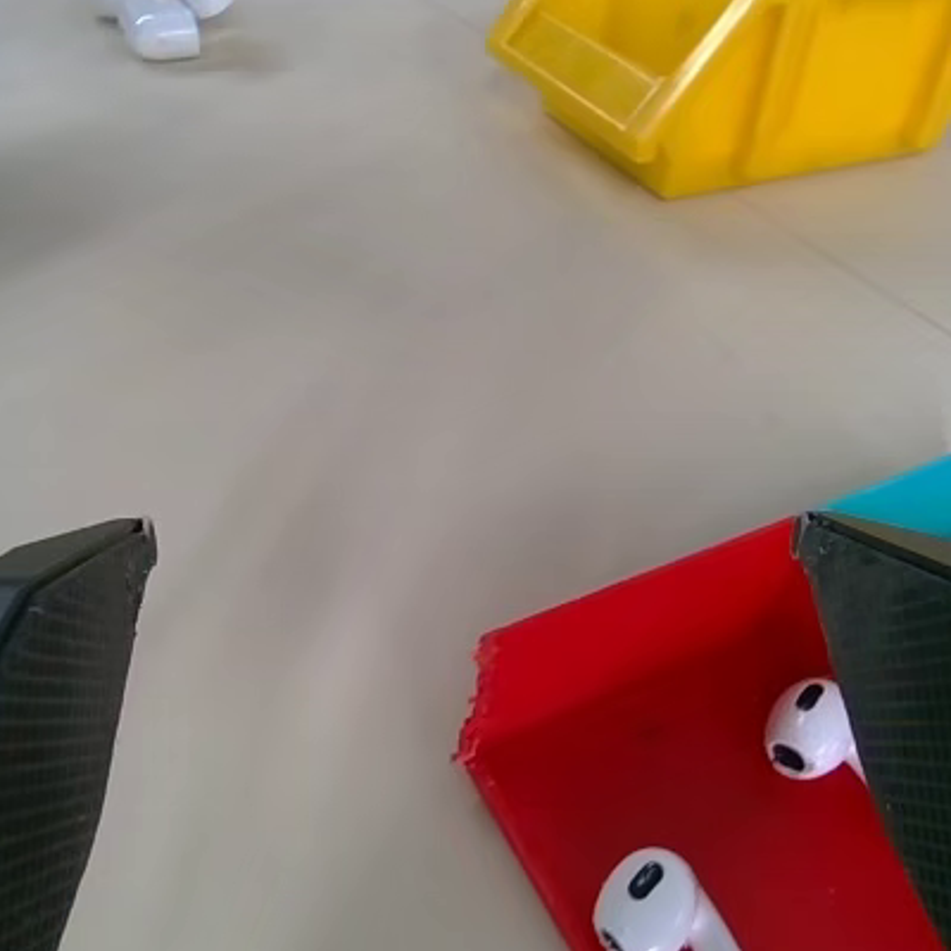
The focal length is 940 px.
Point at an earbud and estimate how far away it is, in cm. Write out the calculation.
Position in the image: (809, 738)
Endpoints: (814, 681), (814, 778)
Apparent span = 778 − 681 = 97 px
Real span ≈ 2.0 cm
Distance = focal length × real span ÷ apparent span = 940 × 2.0 ÷ 97 = 19.4 cm
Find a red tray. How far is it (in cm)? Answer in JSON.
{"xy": [614, 733], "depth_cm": 20.3}
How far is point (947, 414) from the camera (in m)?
0.302
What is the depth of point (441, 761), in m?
0.207
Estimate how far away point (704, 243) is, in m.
0.382
